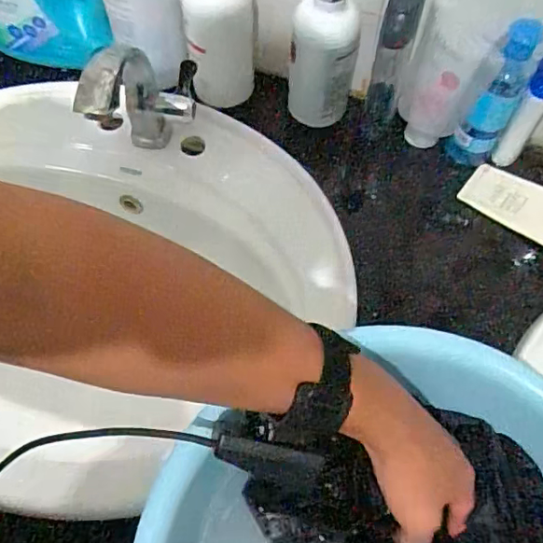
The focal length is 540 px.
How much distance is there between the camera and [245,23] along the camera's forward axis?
554mm

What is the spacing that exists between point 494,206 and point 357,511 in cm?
35.0

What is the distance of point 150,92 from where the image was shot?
542 millimetres

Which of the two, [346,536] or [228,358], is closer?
[228,358]

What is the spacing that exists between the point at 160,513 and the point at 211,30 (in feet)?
1.504

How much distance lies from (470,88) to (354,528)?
0.410 meters

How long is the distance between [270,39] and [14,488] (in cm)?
48.8

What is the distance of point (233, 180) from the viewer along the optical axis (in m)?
0.591

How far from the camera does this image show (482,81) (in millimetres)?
510

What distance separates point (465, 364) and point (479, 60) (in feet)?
0.942

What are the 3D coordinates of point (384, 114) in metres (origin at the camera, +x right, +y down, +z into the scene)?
(0.126, -0.175, 0.603)

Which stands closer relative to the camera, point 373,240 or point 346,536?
point 346,536

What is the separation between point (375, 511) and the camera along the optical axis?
412 mm

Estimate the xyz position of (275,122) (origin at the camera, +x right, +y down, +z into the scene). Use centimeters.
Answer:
(0.5, -17.7, 64.4)

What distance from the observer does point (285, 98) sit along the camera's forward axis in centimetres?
62.4

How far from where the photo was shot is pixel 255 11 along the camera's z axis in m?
0.542

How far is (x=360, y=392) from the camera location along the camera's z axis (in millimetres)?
318

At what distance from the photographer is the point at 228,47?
1.881 ft

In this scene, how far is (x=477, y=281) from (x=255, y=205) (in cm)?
25.2

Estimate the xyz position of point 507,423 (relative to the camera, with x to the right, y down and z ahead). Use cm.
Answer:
(17.6, 11.3, 40.3)

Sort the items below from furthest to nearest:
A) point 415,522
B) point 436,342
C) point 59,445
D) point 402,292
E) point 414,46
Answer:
point 402,292
point 414,46
point 59,445
point 436,342
point 415,522

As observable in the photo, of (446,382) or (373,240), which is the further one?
(373,240)

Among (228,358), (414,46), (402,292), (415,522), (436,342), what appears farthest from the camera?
(402,292)
